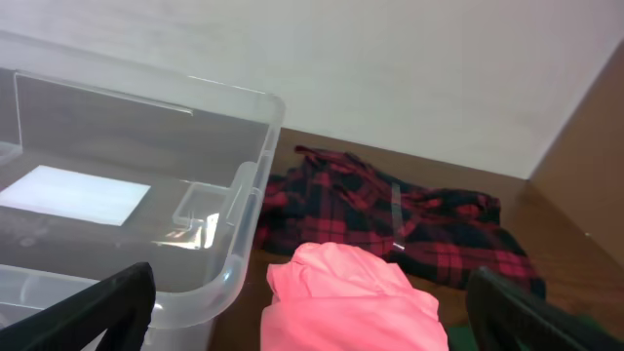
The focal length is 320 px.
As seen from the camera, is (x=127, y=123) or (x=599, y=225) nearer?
(x=127, y=123)

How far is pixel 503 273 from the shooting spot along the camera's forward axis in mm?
345

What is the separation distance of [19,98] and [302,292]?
0.374 metres

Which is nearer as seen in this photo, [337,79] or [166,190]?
[166,190]

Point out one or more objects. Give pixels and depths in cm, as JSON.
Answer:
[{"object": "container", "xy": [147, 117], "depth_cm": 35.5}, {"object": "pink garment", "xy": [351, 293], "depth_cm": 26.2}]

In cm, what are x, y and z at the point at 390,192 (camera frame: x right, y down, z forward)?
(10.7, 2.4, 41.7)

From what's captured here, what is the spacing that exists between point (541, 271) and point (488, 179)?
9.96 inches

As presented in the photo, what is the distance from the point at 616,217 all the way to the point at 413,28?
1.506ft

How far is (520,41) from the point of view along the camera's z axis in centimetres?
56.0

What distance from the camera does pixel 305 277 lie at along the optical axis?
0.262 m

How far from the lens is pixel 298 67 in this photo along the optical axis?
22.41 inches

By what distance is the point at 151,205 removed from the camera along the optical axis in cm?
34.4

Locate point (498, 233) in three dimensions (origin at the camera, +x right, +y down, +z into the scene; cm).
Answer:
(24.0, 7.5, 39.8)

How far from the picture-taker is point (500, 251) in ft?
1.199

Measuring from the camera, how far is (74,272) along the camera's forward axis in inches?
10.28

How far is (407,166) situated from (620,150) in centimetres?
34.9

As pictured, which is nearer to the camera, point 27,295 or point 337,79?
point 27,295

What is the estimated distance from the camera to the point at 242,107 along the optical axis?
0.354m
